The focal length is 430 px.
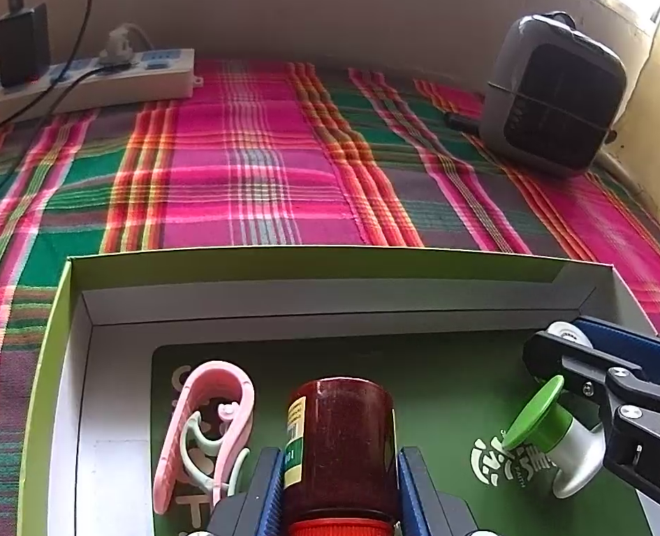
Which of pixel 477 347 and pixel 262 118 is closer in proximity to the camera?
pixel 477 347

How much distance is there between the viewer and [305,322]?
6.44 inches

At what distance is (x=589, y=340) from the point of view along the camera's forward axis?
0.535 ft

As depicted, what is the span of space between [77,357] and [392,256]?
0.12 meters

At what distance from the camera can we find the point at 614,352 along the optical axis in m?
0.15

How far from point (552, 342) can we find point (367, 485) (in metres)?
0.10

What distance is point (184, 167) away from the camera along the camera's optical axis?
23.3 centimetres

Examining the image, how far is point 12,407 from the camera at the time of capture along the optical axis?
11.7 cm

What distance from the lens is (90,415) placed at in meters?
0.12

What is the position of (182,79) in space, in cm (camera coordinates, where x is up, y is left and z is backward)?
(15.4, 11.5, -30.7)

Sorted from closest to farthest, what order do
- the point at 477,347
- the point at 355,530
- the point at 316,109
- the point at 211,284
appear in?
the point at 355,530 < the point at 211,284 < the point at 477,347 < the point at 316,109

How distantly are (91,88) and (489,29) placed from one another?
43.4 centimetres

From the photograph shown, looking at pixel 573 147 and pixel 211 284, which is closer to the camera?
pixel 211 284

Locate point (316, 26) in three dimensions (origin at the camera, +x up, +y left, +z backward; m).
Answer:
(0.271, 0.015, -0.426)

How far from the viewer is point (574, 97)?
29.6cm

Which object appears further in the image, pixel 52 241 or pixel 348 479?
pixel 52 241

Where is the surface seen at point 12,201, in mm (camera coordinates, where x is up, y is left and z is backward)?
(48, 181, -197)

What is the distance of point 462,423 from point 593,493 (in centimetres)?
6.6

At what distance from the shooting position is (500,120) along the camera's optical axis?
1.064ft

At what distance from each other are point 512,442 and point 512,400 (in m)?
0.03

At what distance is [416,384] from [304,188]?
0.13 meters

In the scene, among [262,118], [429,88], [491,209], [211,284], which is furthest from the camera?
[429,88]

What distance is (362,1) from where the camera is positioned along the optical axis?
41.4cm
